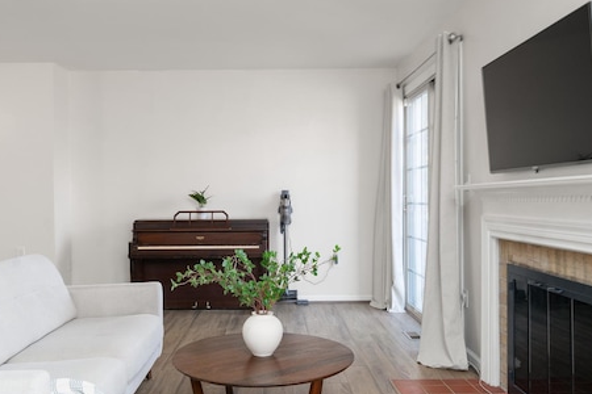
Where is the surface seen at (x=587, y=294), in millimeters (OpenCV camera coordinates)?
(1249, 421, 2295)

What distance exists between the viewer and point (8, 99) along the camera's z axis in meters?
5.30

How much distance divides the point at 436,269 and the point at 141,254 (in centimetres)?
291

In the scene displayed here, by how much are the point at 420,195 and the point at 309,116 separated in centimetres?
151

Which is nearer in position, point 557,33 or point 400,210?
point 557,33

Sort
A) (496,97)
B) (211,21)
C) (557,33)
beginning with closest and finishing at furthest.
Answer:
(557,33) < (496,97) < (211,21)

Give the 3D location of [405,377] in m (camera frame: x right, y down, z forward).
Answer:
(0.69, 1.15, 3.34)

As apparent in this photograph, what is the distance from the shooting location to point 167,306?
5.30m

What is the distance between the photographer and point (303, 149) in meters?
5.77

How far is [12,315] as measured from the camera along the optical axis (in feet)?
8.24

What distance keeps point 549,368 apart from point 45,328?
260cm

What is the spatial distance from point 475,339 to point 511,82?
1754mm

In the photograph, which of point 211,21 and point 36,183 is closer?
point 211,21

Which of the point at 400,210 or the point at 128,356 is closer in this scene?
the point at 128,356

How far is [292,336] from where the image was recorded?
288cm

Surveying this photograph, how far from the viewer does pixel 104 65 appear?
5.44 meters

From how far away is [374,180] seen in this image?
5.80 m

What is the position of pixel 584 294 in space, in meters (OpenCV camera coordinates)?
(1.25, 0.42, 2.31)

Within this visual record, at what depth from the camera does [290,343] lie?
2.75 metres

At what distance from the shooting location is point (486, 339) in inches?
125

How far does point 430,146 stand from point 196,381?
252 cm

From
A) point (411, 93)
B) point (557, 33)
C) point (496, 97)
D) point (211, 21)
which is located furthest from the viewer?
point (411, 93)

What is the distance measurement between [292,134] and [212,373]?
382 cm
